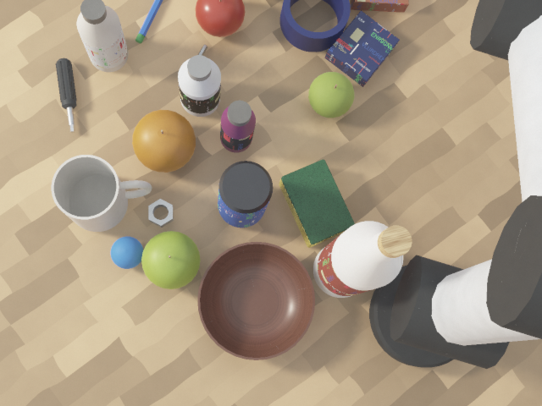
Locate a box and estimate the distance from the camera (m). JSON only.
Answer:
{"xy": [362, 48], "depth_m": 1.021}

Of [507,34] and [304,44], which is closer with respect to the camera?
[507,34]

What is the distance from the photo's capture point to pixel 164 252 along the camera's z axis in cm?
90.1

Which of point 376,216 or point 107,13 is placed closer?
point 107,13

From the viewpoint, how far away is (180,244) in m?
0.909

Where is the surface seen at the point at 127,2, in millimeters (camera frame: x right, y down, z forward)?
(-206, -289, 1031)

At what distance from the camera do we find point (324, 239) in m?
0.961

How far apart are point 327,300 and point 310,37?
36.3cm

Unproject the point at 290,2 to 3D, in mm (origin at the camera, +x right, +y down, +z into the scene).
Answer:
(29, -287, 1030)

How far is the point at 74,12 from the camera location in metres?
1.022

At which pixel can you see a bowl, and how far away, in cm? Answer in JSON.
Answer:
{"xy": [256, 300], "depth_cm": 96.4}

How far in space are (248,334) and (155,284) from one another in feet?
0.463

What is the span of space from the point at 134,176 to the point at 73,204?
8.9 centimetres

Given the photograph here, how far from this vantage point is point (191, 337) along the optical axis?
951 millimetres

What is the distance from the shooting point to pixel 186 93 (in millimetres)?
928

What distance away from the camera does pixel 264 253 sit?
957mm

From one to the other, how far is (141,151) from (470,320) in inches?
18.33

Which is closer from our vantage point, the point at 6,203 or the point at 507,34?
the point at 507,34

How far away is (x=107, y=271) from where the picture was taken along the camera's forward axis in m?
0.958
